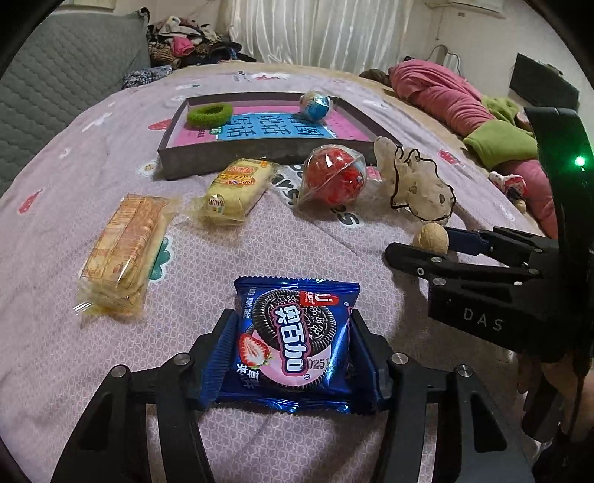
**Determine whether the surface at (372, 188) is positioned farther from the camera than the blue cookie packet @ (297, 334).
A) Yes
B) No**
A)

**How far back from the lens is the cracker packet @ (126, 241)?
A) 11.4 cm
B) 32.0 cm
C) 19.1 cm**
A)

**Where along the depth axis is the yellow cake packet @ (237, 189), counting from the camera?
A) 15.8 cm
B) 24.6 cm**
A)

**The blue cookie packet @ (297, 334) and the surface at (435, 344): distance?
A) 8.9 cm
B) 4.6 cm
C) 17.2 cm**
A)

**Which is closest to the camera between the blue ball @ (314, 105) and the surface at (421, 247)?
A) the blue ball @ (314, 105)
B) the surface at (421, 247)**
B)

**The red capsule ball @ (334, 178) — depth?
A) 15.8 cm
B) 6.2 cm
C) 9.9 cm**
A)

